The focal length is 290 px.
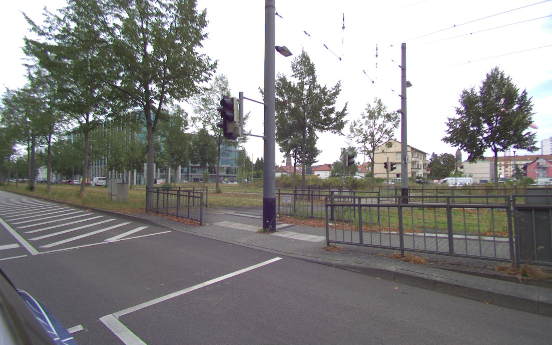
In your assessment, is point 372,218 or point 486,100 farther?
point 486,100

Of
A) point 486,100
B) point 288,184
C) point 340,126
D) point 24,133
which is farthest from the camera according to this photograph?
point 288,184

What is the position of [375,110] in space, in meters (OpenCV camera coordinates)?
(10.78, -6.20, 29.87)

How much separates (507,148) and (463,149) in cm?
298

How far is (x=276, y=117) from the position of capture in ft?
24.4

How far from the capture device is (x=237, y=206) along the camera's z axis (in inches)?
537

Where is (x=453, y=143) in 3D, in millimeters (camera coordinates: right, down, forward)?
(15805, -2388, 24912)

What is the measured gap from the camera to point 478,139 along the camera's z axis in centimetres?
2303

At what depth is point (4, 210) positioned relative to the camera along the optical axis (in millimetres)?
13508

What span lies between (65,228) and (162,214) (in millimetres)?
2784

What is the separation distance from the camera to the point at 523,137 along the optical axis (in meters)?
22.0

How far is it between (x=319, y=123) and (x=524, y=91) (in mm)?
15323

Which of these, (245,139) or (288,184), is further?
(288,184)

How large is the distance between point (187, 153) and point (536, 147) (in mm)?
43758

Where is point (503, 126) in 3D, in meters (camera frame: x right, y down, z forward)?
(17.23, -3.29, 21.36)

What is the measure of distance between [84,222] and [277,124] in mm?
7238

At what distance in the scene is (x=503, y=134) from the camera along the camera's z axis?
21.7m

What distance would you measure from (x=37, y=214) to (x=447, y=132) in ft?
90.5

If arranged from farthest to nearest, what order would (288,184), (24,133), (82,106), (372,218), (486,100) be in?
(288,184) > (24,133) > (486,100) > (82,106) > (372,218)

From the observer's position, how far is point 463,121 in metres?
22.4

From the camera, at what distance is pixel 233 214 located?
415 inches

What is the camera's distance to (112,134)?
3941 cm
